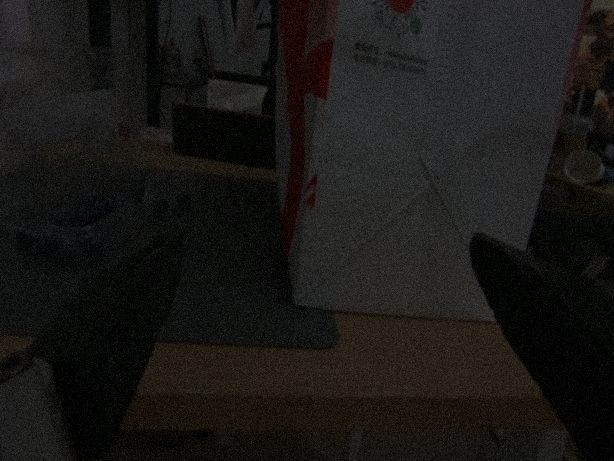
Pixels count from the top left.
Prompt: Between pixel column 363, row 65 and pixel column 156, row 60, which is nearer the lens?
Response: Pixel column 363, row 65

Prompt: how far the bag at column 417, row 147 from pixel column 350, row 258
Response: 3.2 inches

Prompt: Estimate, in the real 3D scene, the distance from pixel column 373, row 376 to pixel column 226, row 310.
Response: 4.7 inches

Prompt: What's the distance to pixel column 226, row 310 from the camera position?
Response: 10.7 inches

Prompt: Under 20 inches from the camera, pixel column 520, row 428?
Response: Yes

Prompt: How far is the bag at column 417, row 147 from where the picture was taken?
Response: 10.4 inches

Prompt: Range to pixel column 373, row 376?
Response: 9.1 inches

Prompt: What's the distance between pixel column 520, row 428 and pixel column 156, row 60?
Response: 56.9 inches

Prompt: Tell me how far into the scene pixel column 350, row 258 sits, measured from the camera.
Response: 11.0 inches

